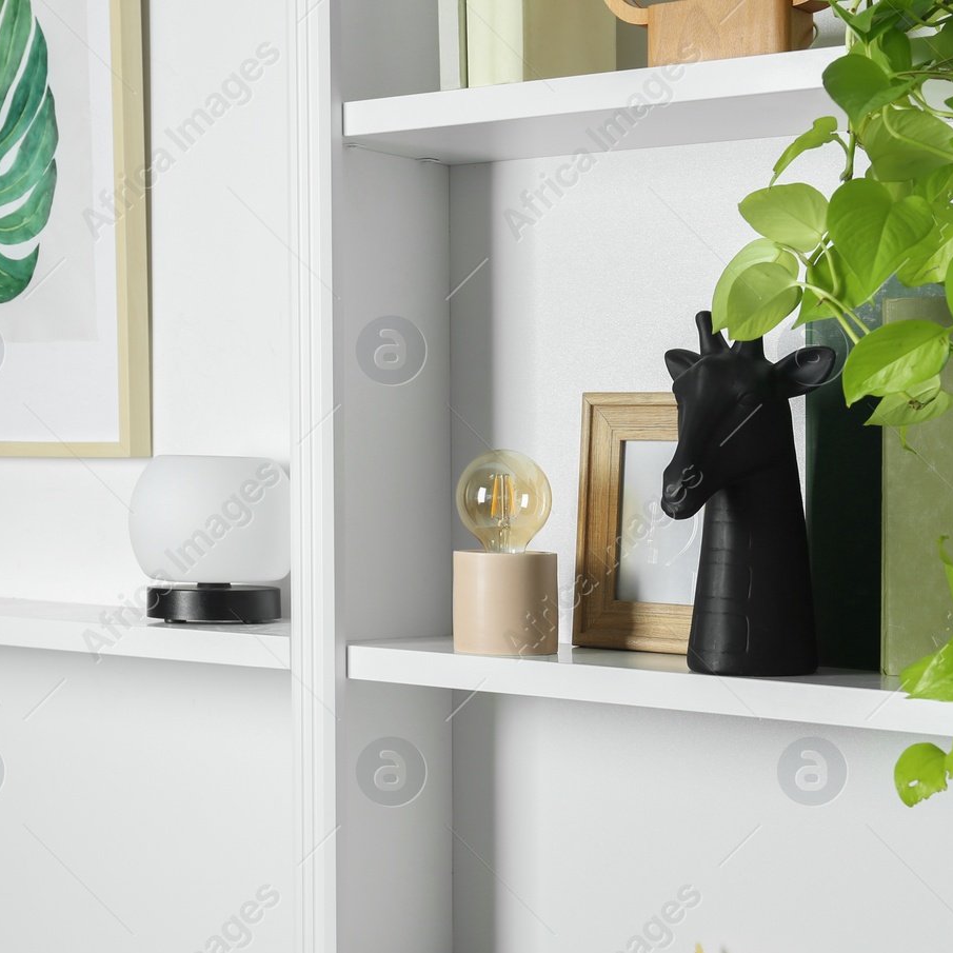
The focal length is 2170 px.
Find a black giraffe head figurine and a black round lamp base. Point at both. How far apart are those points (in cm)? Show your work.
Black giraffe head figurine: at (746, 504), depth: about 158.2 cm
Black round lamp base: at (214, 603), depth: about 186.6 cm
Difference across the image: about 44.7 cm
Depth difference = 186.6 - 158.2 = 28.4 cm
Distance = sqrt(difference across the image^2 + depth difference^2) = sqrt(44.7^2 + 28.4^2) = 53.0 cm
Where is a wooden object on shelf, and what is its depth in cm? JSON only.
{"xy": [608, 521], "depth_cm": 175.9}
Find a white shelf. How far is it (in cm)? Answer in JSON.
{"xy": [719, 691], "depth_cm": 154.4}
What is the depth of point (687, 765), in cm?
178.2
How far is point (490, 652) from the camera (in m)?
1.69
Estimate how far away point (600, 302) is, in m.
1.81
